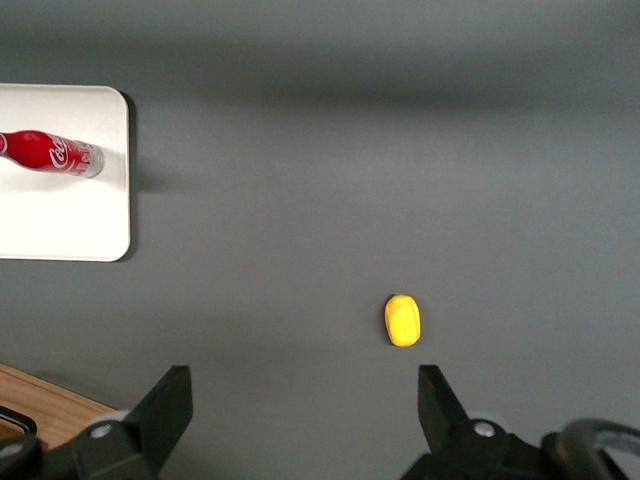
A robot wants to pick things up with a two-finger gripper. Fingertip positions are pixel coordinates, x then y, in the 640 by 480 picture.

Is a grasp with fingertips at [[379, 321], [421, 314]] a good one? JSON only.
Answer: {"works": true}

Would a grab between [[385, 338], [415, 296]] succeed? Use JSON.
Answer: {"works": true}

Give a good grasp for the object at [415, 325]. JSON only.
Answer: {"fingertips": [[378, 317], [423, 317]]}

